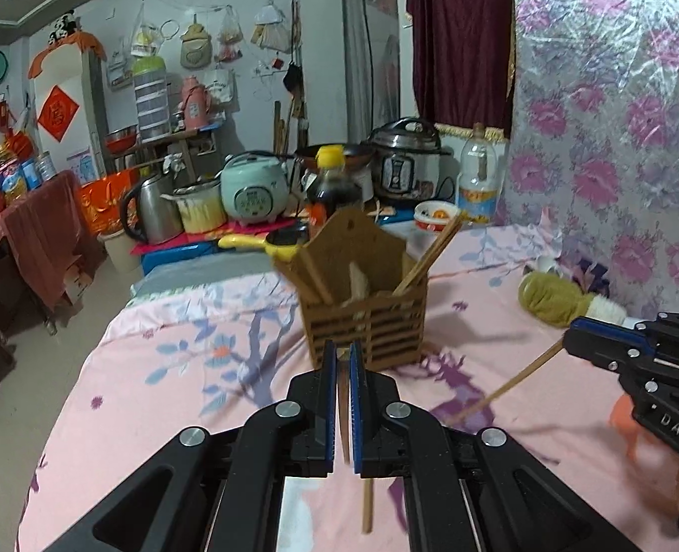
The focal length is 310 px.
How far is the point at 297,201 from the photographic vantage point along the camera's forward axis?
3.167 feet

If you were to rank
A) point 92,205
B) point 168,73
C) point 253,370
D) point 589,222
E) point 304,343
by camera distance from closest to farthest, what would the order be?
point 253,370 < point 304,343 < point 589,222 < point 92,205 < point 168,73

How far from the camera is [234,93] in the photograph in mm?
1929

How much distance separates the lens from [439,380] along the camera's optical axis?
1.169 feet

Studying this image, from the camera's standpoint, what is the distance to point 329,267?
365 millimetres

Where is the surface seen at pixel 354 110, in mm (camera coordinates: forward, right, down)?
(2069, 108, -1237)

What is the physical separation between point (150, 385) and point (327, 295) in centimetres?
29.9

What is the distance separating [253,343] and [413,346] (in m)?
0.233

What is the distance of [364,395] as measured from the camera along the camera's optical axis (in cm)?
8.9

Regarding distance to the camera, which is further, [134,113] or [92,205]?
[134,113]

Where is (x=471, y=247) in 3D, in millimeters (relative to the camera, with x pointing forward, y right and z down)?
(656, 302, -65)

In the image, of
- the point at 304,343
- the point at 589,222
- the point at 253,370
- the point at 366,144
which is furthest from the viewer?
the point at 366,144

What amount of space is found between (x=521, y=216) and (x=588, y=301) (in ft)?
1.444

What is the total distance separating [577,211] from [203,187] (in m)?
1.035

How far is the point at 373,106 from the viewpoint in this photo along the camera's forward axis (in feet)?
6.619

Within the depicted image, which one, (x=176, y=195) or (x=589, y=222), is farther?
(x=176, y=195)

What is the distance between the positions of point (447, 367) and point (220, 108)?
226.8 cm

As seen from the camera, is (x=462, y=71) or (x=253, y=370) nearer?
(x=253, y=370)

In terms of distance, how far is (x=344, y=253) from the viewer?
0.363m

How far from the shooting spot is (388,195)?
97.2 cm

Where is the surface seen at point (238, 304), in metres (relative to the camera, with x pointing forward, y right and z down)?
(0.530, -0.180, 0.052)

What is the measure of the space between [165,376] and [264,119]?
2229 millimetres

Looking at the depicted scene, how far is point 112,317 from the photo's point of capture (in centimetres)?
130.4
